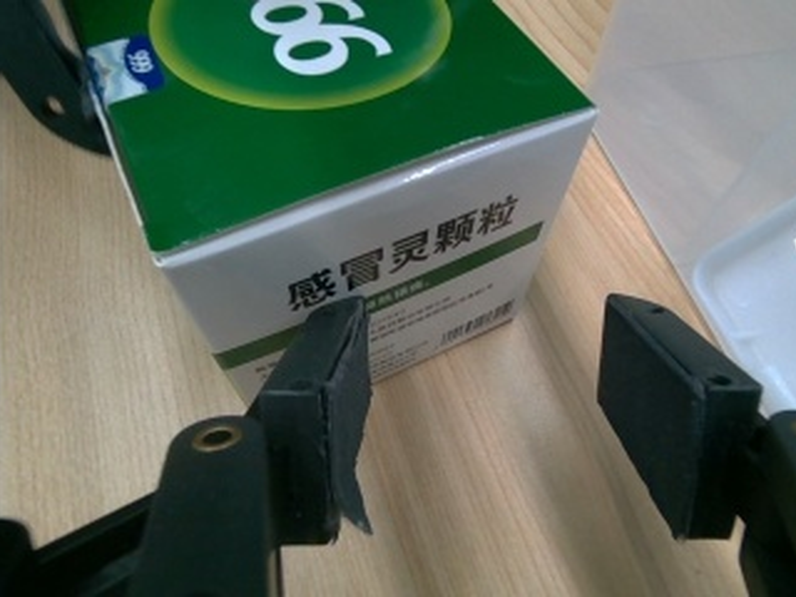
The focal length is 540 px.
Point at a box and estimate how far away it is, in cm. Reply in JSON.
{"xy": [349, 135], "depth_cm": 7.1}
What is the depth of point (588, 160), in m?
0.20
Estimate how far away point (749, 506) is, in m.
0.07
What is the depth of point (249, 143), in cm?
6.9
